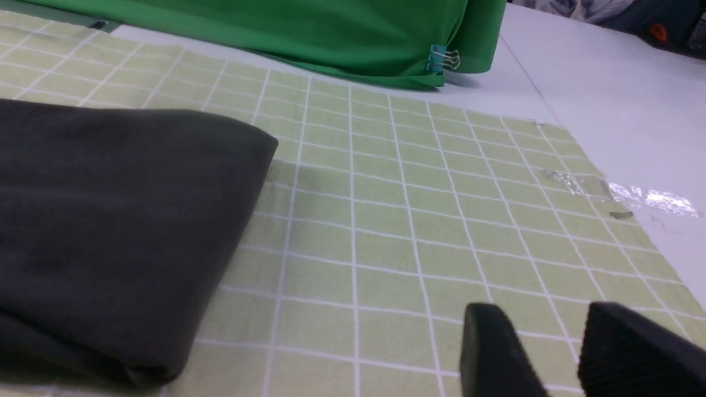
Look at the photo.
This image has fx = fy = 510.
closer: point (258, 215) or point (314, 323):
point (314, 323)
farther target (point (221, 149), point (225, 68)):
point (225, 68)
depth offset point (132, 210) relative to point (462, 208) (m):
-0.149
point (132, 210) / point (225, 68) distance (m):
0.323
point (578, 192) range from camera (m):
0.524
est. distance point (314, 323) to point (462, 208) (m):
0.198
